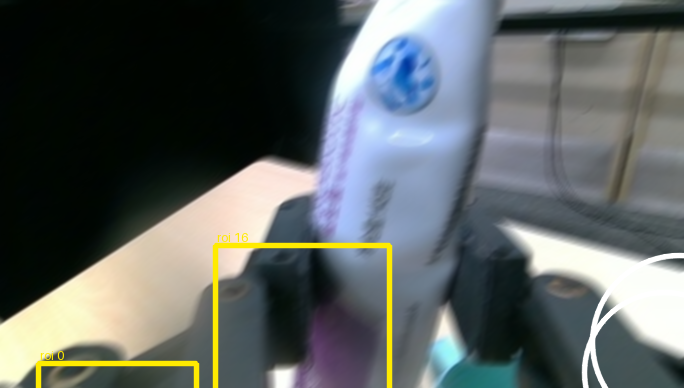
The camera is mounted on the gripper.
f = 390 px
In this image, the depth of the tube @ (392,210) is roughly 7 cm.
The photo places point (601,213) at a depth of 141 cm.
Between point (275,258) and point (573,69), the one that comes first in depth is point (275,258).
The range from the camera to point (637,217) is 136 cm.
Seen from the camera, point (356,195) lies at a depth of 8 cm.
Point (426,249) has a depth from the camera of 8 cm.
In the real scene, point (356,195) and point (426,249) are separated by 2 cm, point to point.
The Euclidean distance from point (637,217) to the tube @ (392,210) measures 164 cm.
